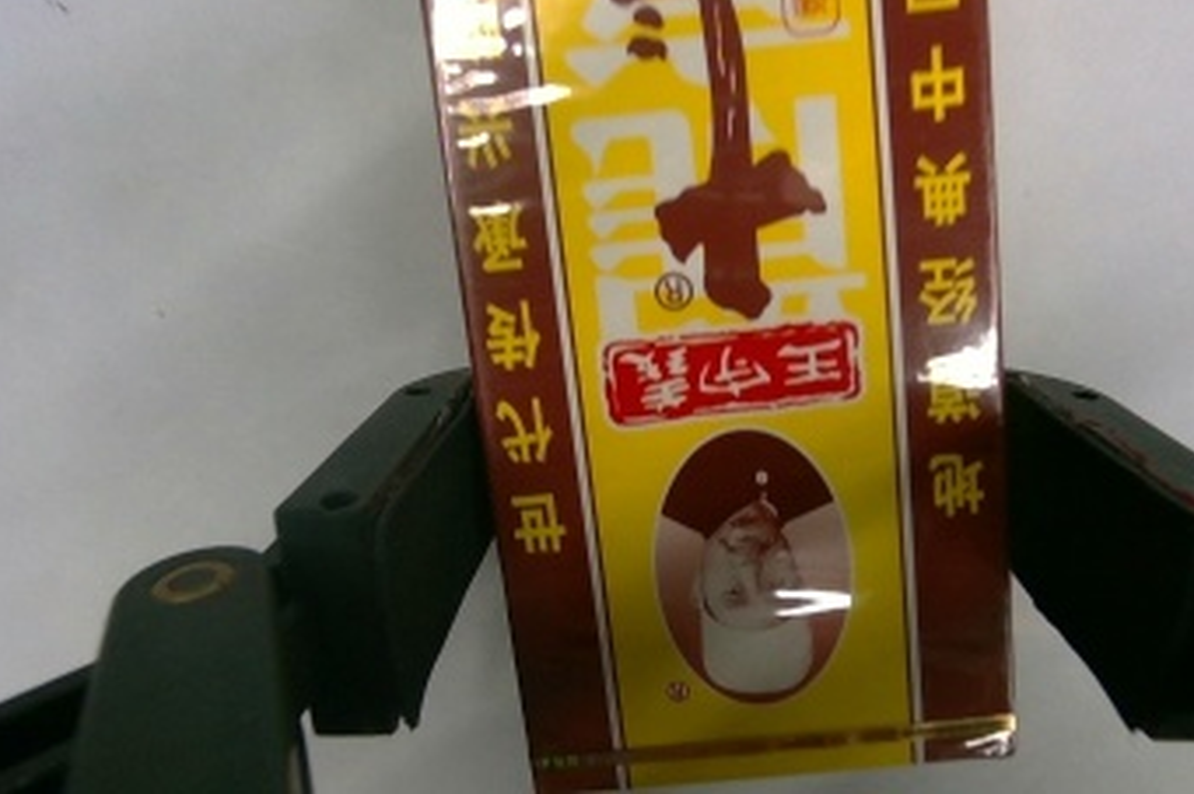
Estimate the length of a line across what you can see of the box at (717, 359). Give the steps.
Real size ≈ 5.0 cm
Edges: (477, 375), (995, 342)
Size in pixels = √((995 − 477)² + (375 − 342)²) = 519 px
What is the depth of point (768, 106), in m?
0.072
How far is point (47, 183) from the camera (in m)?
0.106
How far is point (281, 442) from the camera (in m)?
0.111
